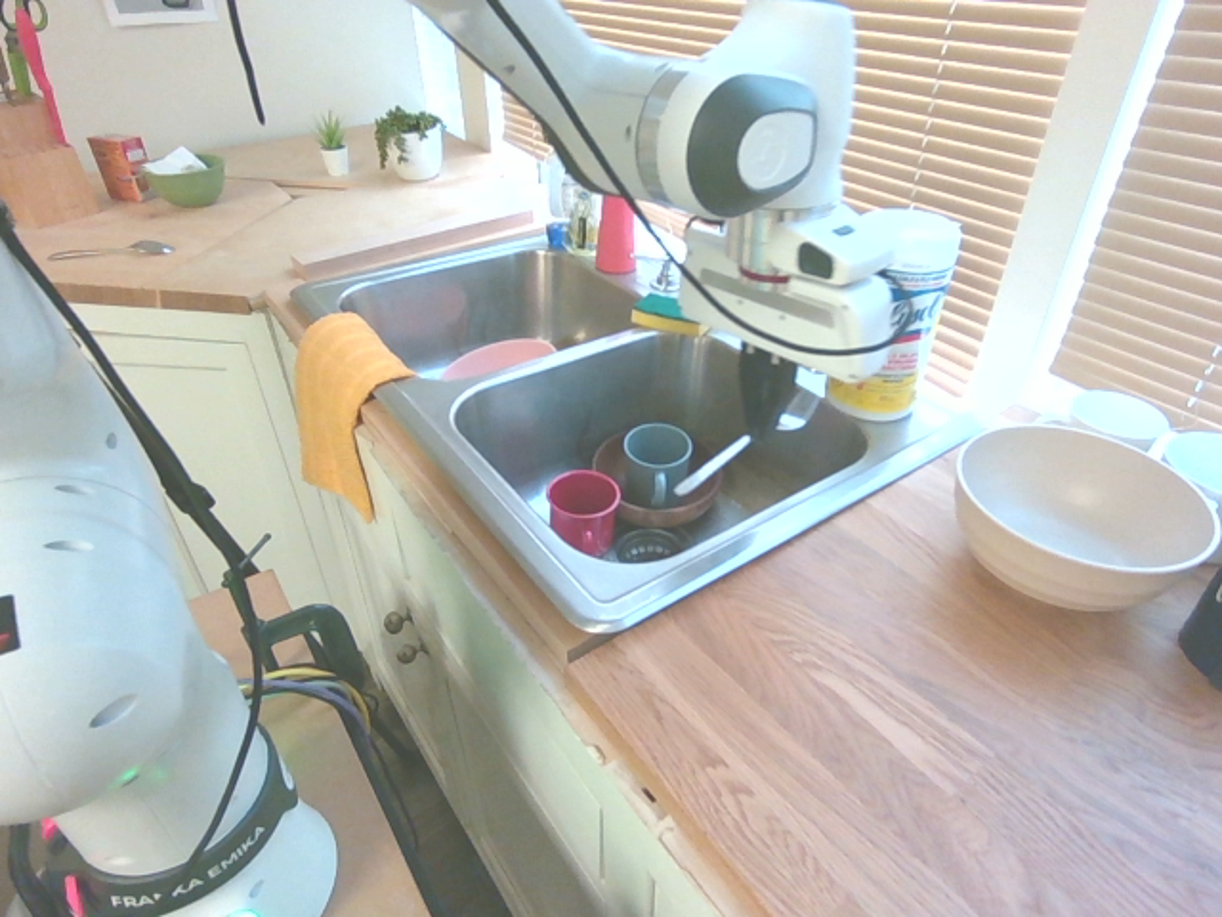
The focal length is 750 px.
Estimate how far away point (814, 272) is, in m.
0.54
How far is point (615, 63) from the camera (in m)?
0.51
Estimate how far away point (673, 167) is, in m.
0.46
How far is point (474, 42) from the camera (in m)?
0.44
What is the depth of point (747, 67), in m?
0.45
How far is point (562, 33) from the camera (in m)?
0.47
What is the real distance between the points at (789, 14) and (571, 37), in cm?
13.8
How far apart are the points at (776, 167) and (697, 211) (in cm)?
5.5
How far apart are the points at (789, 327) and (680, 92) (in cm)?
20.9
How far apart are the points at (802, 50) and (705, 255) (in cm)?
18.9
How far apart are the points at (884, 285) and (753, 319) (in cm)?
11.1
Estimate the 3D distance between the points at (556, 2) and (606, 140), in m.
0.09
